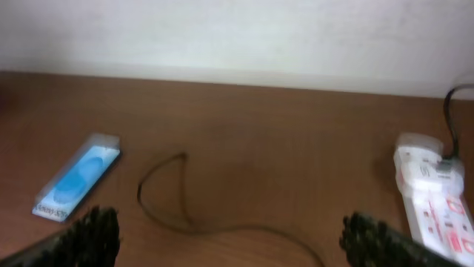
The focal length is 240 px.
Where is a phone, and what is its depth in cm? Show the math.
Position in the image: (60, 197)
Edges: (44, 217), (112, 136)
Size in the image = √((112 - 44)² + (217 - 136)²) = 106 px
Physical size ≈ 18.3 cm
Depth = focal length × physical size / size in the image = 240 × 18.3 / 106 = 41.4 cm
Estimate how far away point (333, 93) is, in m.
0.557
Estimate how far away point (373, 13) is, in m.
0.452
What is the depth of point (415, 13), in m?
0.436
